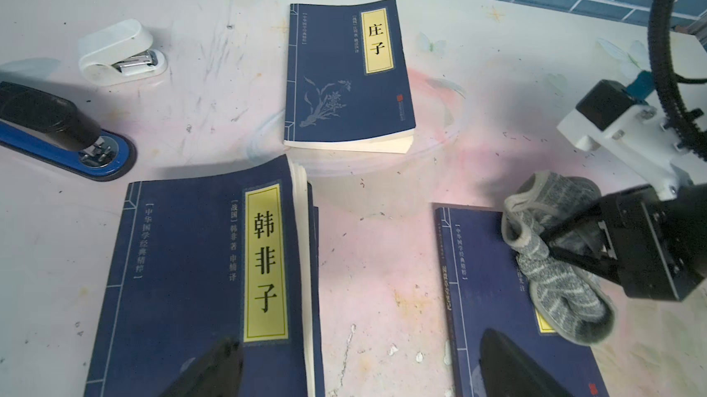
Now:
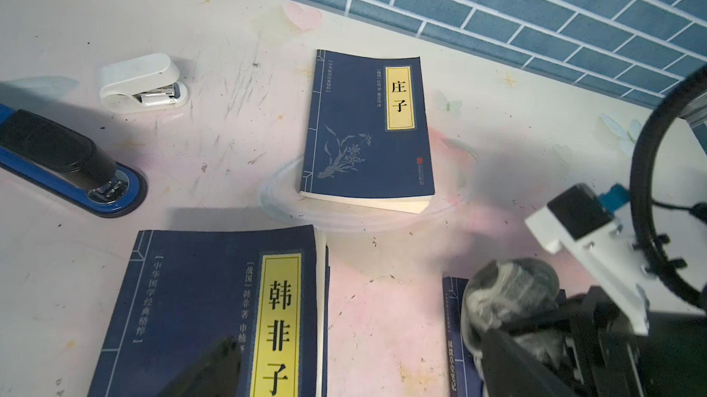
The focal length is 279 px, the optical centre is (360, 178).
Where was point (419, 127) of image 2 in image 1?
[398, 66]
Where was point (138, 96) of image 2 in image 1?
[117, 67]
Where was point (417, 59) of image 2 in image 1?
[392, 0]
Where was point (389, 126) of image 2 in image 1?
[368, 70]
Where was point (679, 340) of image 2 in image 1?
moved
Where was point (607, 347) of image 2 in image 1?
moved
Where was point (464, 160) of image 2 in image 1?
[451, 98]
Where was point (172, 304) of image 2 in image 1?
[164, 242]
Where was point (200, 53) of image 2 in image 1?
[173, 22]
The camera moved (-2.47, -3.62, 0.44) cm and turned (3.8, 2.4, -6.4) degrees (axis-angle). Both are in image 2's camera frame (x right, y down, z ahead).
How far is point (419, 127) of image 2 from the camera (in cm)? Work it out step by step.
In image 1: (398, 66)
Lens distortion: small, but non-square pixels can throw off triangulation
Estimated depth ~ 30.1 cm
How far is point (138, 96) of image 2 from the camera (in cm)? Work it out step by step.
In image 1: (117, 67)
Lens distortion: small
With the camera's turn undone = (117, 67) rotated by (-3.8, -2.4, 6.4) degrees = (116, 57)
Parallax in y = 57 - 96 = -39 px
Pixels from centre = 57 - 178 = -121 px
Depth = (focal length * move down - pixels from centre * move ahead) / parallax = (279 * (-3.62) - (-121) * 0.44) / (-39) = (-1009.98 - (-53.24)) / (-39) = -956.74 / (-39) = 24.5 cm
